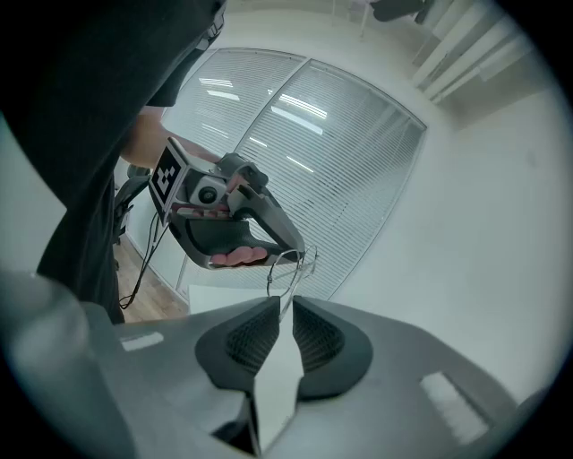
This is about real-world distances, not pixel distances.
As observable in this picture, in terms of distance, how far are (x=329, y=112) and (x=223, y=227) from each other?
0.890 m

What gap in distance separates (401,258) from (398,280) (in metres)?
0.136

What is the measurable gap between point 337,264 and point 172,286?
143.0 centimetres

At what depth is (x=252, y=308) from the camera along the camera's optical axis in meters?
0.080

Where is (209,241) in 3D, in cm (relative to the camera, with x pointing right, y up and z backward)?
(-8.0, -1.3, -12.9)

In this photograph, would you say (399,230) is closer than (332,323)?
No

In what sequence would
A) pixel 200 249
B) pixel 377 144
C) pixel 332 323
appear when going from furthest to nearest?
pixel 377 144, pixel 200 249, pixel 332 323

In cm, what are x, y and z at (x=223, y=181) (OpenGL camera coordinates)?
(-6.7, 5.0, -13.2)

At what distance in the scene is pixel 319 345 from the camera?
67 mm

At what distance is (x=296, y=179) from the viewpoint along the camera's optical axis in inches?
28.19

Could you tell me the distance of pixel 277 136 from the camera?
68.4 centimetres

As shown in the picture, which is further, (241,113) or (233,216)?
(241,113)

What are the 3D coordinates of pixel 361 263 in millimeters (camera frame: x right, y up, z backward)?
(436, -200, -719)

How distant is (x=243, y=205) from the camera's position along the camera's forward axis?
0.543ft

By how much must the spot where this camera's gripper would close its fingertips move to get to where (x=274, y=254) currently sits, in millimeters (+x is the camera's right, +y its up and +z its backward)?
(-7, 23, -51)

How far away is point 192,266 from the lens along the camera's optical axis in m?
0.910

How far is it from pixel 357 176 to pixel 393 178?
0.793 feet

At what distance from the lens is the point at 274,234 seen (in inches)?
6.21

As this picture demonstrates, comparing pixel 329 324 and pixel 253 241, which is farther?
pixel 253 241

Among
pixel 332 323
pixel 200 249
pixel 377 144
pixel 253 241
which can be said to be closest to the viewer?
pixel 332 323

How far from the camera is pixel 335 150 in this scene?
0.669 metres

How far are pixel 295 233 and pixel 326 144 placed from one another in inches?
28.53

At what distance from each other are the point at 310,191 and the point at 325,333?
2.350 ft

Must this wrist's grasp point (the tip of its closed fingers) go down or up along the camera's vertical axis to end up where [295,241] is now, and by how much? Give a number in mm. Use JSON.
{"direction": "up", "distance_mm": 38}

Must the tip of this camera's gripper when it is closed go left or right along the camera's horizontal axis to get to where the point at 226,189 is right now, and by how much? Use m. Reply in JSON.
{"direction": "left", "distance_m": 0.056}

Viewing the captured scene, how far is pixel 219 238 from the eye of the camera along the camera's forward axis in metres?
0.142

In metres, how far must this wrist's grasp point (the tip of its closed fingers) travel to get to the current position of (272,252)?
0.058
